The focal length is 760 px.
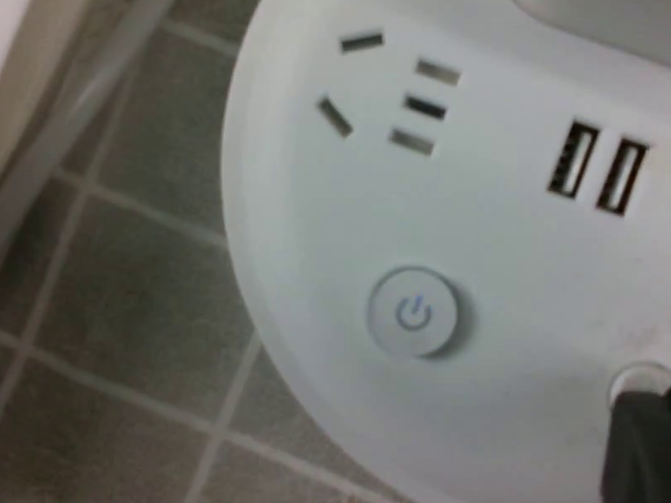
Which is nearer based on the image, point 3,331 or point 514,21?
point 514,21

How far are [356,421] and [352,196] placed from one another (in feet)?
0.13

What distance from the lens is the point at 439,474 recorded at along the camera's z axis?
0.13 metres

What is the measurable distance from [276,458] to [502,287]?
0.07 m

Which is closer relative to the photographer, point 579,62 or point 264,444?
point 579,62

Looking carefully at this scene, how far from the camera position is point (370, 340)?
0.436ft

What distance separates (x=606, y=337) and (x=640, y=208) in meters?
0.02

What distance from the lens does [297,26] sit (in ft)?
0.44

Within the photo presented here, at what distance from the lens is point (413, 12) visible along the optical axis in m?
0.13

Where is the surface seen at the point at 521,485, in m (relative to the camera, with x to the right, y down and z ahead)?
(0.033, 0.041, 0.132)

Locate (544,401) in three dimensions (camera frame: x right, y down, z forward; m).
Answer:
(0.036, 0.026, 0.129)

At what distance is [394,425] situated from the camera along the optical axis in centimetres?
13.4

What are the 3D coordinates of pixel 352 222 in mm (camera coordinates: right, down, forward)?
(3, -5, 133)

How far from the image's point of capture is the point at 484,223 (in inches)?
5.10

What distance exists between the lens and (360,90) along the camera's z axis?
0.433 ft

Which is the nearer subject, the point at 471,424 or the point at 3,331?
the point at 471,424

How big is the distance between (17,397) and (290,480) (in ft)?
0.21

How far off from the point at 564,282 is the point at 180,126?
0.09m

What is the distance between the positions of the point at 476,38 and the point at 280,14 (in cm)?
3.5

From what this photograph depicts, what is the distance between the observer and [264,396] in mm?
168

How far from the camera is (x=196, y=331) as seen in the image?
169 mm
